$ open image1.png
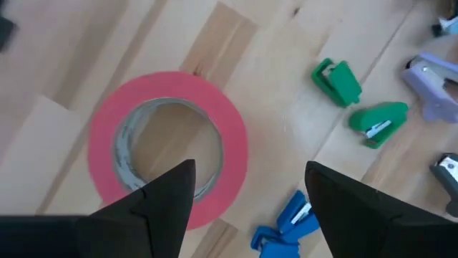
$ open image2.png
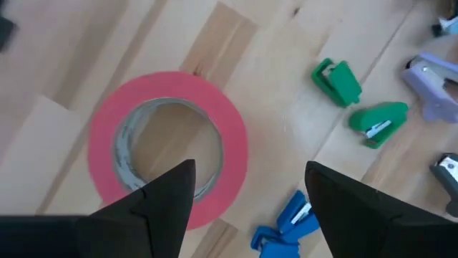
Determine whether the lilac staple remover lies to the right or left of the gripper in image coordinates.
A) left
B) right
B)
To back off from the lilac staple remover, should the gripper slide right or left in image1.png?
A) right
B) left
B)
